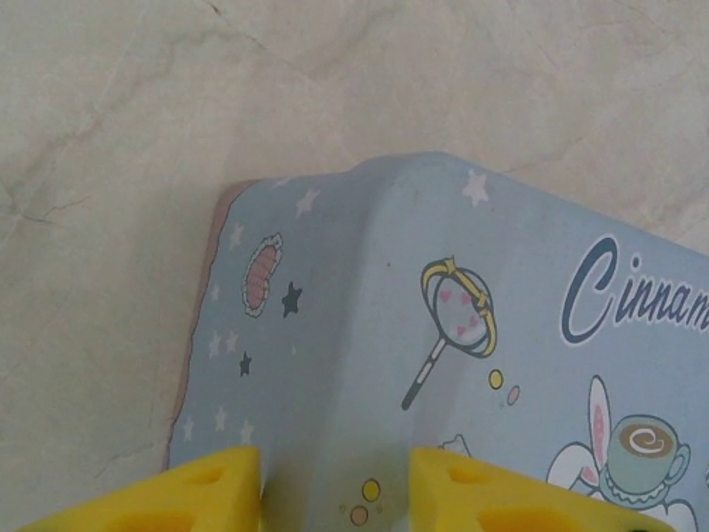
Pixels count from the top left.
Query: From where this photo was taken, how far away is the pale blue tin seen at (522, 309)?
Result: Roughly 10.2 centimetres from the viewpoint.
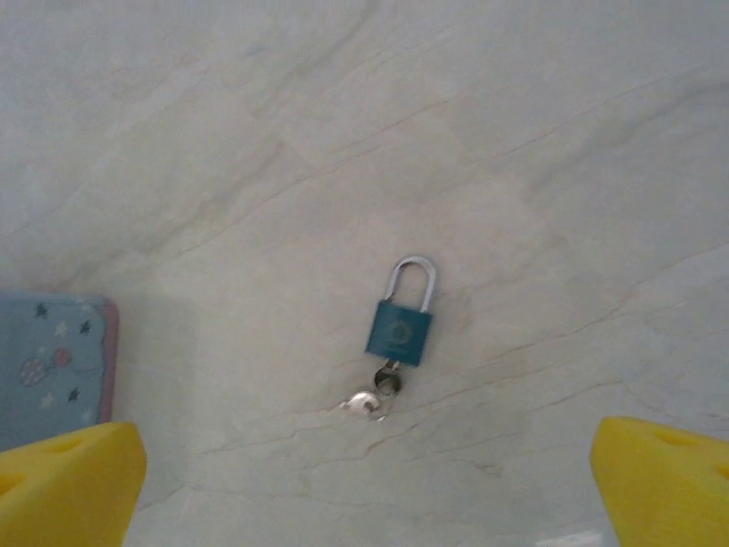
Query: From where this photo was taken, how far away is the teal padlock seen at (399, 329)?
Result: Roughly 19.6 centimetres from the viewpoint.
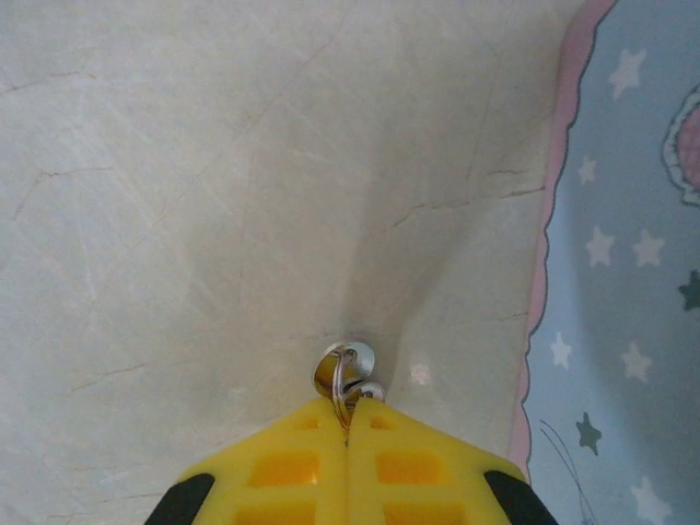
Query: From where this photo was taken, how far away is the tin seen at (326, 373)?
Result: Roughly 9.4 centimetres from the viewpoint.
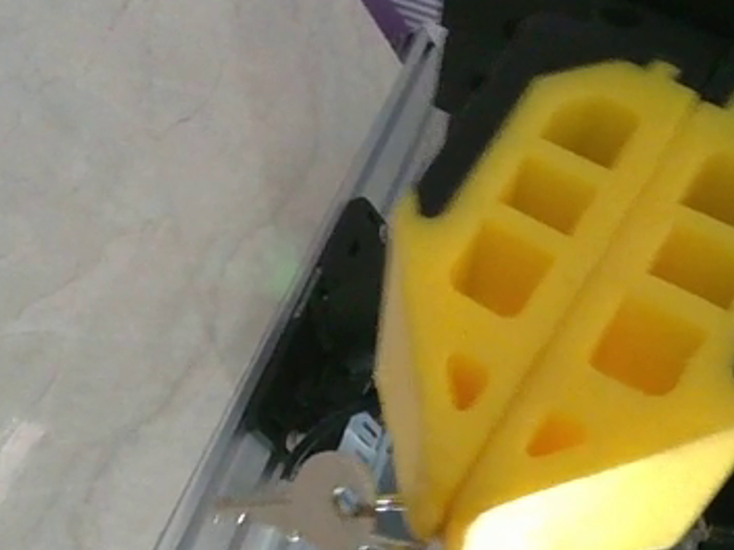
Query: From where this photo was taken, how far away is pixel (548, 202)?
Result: Roughly 10.5 centimetres from the viewpoint.
